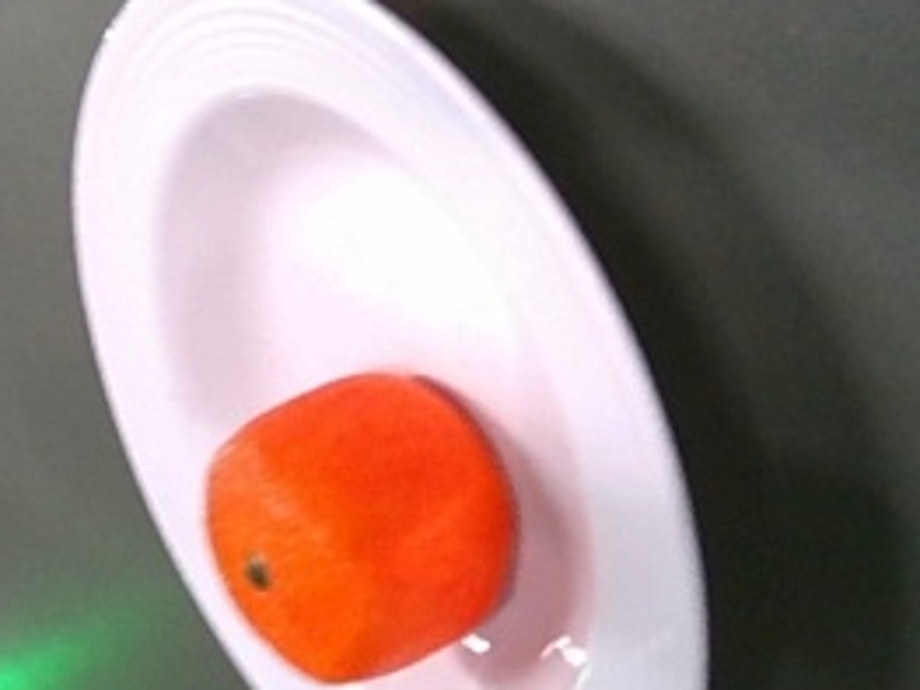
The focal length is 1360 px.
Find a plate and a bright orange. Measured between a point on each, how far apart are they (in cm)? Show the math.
Plate: at (309, 211), depth ~ 31.9 cm
Bright orange: at (358, 502), depth ~ 28.2 cm
Gap in the image plane ~ 6.4 cm
Depth gap = 31.9 - 28.2 = 3.7 cm
Straight-line distance = sqrt(gap in the image plane**2 + depth gap**2) = sqrt(6.4**2 + 3.7**2) = 7.4 cm
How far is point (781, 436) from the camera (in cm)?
24.2
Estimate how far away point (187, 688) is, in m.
0.52
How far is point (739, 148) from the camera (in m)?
0.23
